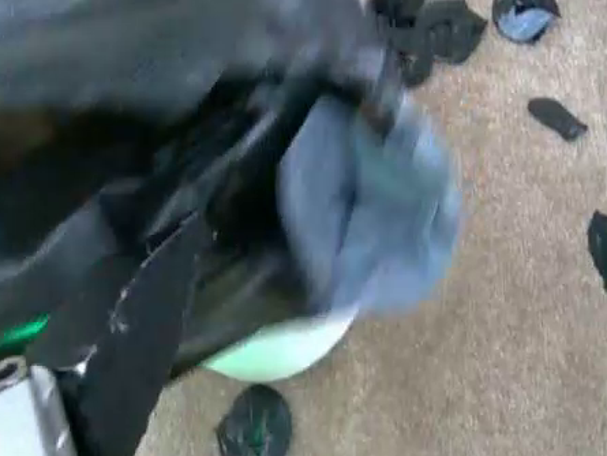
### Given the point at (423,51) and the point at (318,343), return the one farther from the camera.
the point at (423,51)

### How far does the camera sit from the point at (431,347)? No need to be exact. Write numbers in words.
thirty-seven centimetres

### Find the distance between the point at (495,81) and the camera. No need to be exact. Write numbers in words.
forty-four centimetres

